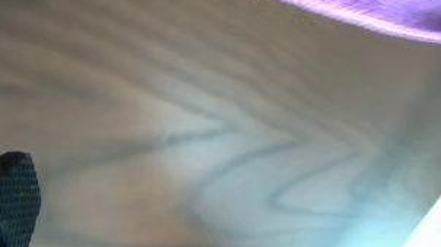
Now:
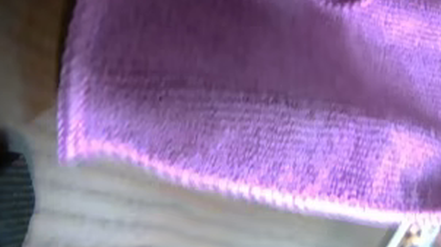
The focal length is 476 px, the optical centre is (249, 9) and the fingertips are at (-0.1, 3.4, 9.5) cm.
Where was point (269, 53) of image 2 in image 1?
out of view
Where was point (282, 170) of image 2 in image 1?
out of view
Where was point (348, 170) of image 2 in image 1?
out of view
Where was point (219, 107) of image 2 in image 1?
out of view
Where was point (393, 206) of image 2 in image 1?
[403, 22]
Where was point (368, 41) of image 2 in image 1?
out of view
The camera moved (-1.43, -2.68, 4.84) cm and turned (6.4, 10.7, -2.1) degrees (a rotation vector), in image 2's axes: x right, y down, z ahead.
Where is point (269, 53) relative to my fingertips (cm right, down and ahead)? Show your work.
Same point in image 1: out of view, so can't triangulate
Depth ≈ 12.0 cm
Right of the camera = (x - centre x) × depth / focal length = (269 - 249) × 12.0 / 476 = 0.5 cm
Down from the camera = (y - centre y) × depth / focal length = (53 - 9) × 12.0 / 476 = 1.1 cm
From the fingertips = (right, down, depth) - fingertips = (0.5, 1.1, 12.0) - (-0.1, 3.4, 9.5) = (0.6, -2.3, 2.5) cm
Would the fingertips close on that exact spot? no
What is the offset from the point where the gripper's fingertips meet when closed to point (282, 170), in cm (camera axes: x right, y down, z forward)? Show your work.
Same point in image 1: out of view, so can't triangulate
Depth ≈ 11.1 cm
Right of the camera = (x - centre x) × depth / focal length = (282 - 249) × 11.1 / 476 = 0.8 cm
Down from the camera = (y - centre y) × depth / focal length = (170 - 9) × 11.1 / 476 = 3.8 cm
From the fingertips = (right, down, depth) - fingertips = (0.8, 3.8, 11.1) - (-0.1, 3.4, 9.5) = (0.9, 0.4, 1.6) cm
Would the fingertips close on that exact spot? maybe
